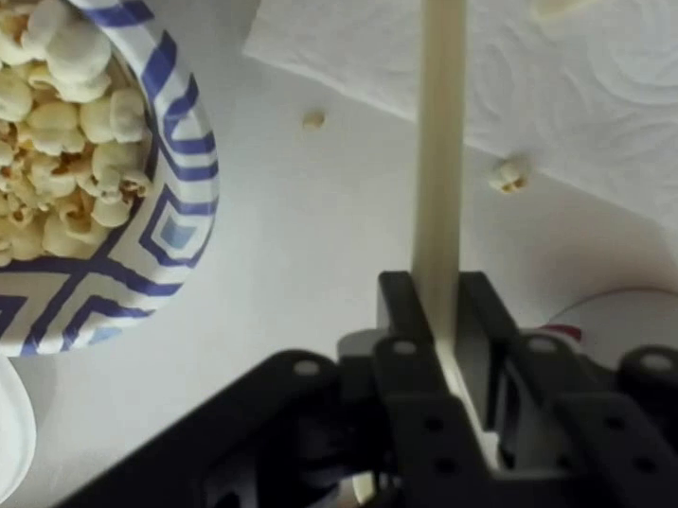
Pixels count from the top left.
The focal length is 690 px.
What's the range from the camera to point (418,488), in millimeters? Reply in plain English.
Seen from the camera, point (418,488) lies at a depth of 86 millimeters.
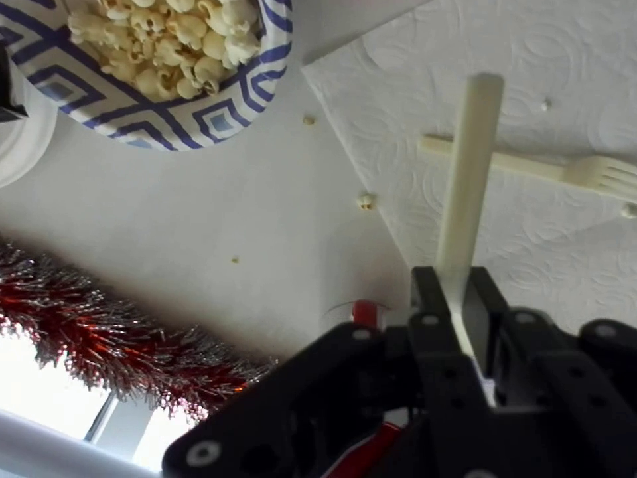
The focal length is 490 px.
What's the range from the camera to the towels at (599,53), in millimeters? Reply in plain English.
Seen from the camera, the towels at (599,53) lies at a depth of 256 millimeters.
